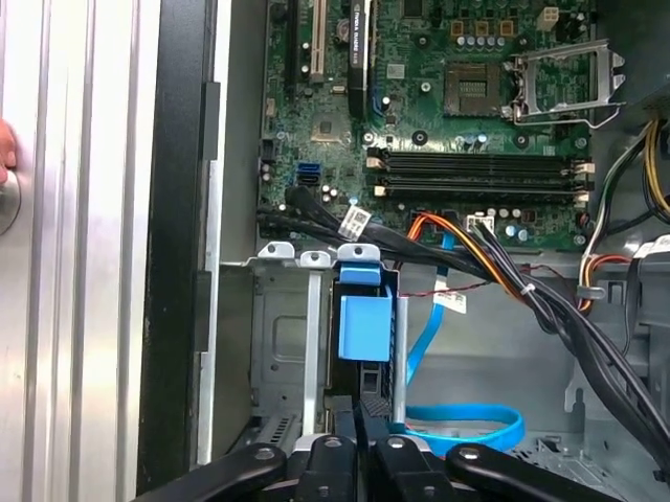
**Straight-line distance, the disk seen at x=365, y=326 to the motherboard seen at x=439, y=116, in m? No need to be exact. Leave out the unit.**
0.21

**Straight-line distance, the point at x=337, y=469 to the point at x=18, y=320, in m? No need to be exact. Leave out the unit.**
0.36

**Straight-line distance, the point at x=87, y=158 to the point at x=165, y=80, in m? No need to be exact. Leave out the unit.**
0.24

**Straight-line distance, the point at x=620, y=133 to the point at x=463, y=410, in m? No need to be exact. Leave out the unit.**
0.24

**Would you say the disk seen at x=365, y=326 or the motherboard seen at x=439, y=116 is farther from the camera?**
motherboard

